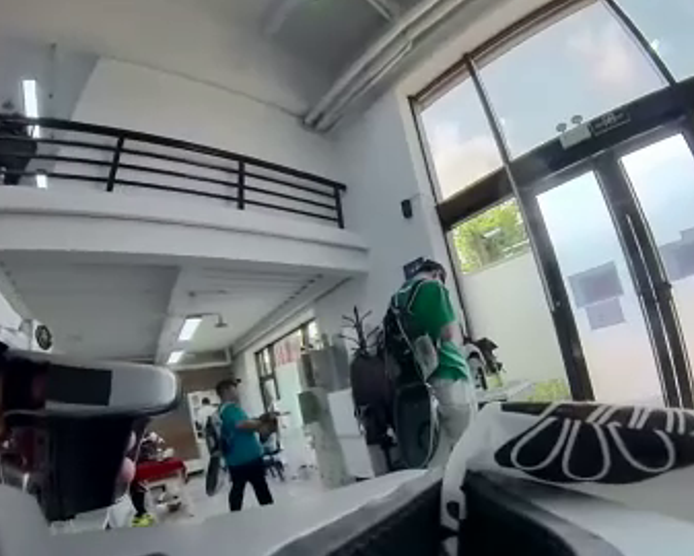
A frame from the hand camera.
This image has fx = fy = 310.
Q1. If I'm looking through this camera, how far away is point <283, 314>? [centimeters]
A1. 524.2 cm

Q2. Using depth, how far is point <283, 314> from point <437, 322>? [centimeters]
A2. 398.9 cm

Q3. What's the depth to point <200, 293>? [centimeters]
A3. 411.5 cm

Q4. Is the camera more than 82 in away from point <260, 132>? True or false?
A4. true

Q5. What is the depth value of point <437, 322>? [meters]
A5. 1.562 m

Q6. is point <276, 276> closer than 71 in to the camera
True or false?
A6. false

